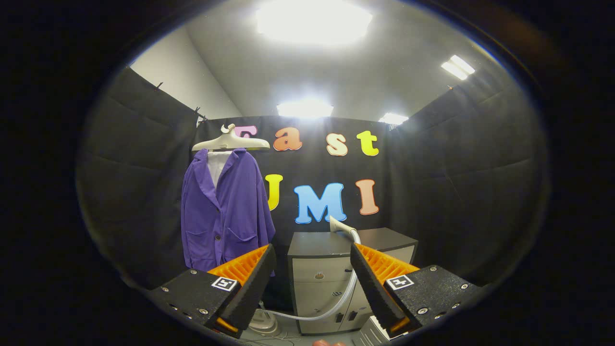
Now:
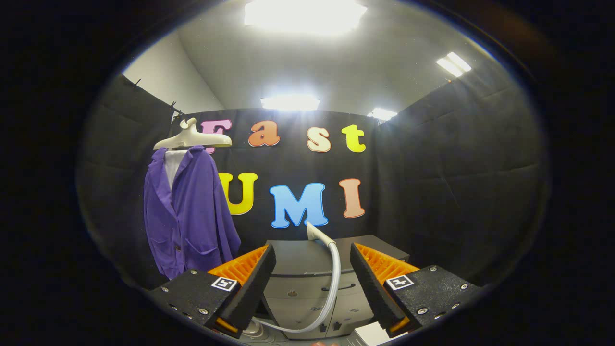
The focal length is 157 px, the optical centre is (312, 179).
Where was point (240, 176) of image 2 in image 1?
[267, 177]
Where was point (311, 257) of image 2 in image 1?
[333, 246]
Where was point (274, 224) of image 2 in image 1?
[297, 220]
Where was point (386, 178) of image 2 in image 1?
[397, 179]
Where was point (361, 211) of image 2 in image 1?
[375, 209]
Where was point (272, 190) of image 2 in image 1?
[296, 189]
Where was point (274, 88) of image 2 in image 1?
[290, 96]
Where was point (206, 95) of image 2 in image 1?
[226, 102]
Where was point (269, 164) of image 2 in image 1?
[293, 166]
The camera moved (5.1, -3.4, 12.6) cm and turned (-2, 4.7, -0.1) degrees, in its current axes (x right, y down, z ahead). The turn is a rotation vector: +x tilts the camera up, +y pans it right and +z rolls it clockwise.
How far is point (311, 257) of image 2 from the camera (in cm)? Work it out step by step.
In image 1: (333, 246)
Lens distortion: too large to triangulate
Estimated depth: about 49.1 cm
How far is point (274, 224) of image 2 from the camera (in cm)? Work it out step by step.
In image 1: (297, 220)
Lens distortion: too large to triangulate
Estimated depth: about 88.7 cm
